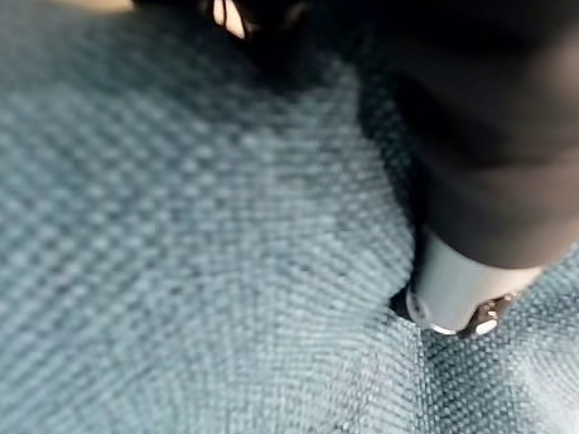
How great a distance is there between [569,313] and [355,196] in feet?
0.203

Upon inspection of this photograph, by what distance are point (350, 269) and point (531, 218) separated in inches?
1.17

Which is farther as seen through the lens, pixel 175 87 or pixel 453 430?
pixel 453 430

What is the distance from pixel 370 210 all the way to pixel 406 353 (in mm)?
41

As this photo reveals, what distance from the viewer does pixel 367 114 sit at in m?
0.065

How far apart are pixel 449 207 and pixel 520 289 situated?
27 mm

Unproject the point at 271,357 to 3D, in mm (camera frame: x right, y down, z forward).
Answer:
(-3, 25, 67)

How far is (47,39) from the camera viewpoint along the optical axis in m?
0.057

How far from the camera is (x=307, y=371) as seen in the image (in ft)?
0.239

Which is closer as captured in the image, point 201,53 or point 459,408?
point 201,53

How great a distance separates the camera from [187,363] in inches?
2.42

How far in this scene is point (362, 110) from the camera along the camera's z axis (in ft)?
0.212

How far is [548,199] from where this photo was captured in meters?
0.056

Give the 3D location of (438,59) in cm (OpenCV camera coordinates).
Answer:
(1.9, -2.0, 5.3)

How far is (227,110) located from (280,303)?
3.0 centimetres

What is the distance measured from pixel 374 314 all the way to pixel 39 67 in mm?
65

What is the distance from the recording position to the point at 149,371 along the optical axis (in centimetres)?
6.0

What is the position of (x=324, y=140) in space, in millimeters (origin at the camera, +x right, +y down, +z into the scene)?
(6, -11, 62)

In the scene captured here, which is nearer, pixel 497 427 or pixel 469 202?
pixel 469 202

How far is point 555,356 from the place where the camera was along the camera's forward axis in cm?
8.6

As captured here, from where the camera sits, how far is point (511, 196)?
0.057m
